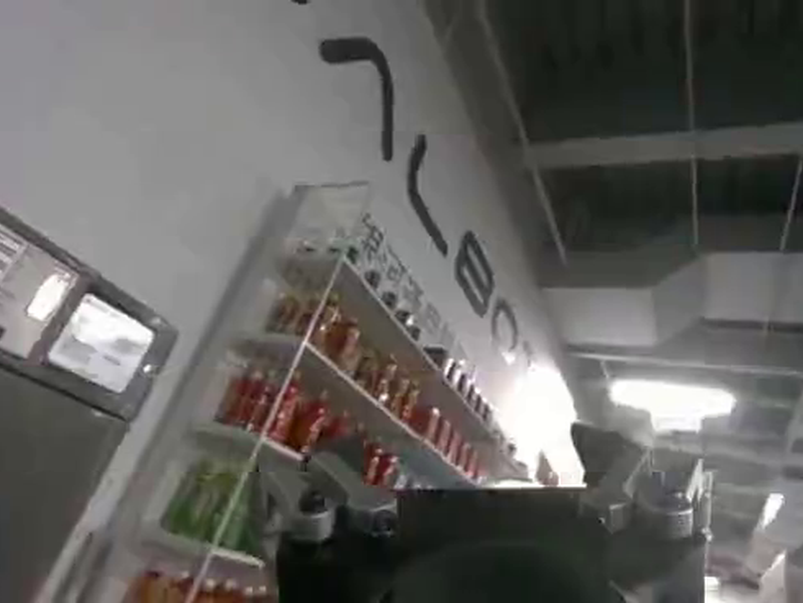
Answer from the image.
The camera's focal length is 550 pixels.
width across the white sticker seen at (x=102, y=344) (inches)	3.9
